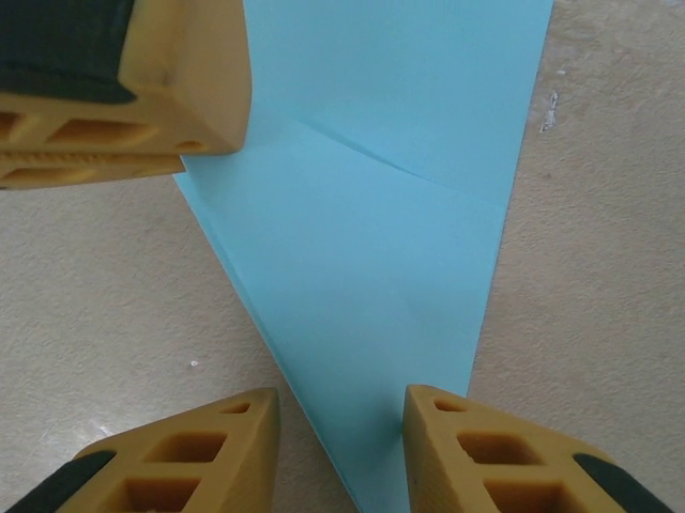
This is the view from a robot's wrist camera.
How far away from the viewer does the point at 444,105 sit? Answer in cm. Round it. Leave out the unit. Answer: 11
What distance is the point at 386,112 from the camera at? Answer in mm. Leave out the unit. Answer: 114
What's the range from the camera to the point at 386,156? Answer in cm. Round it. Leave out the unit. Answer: 11
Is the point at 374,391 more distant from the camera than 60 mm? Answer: Yes.
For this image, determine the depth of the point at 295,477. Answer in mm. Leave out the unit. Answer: 104
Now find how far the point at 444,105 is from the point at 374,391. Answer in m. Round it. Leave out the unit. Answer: 0.08
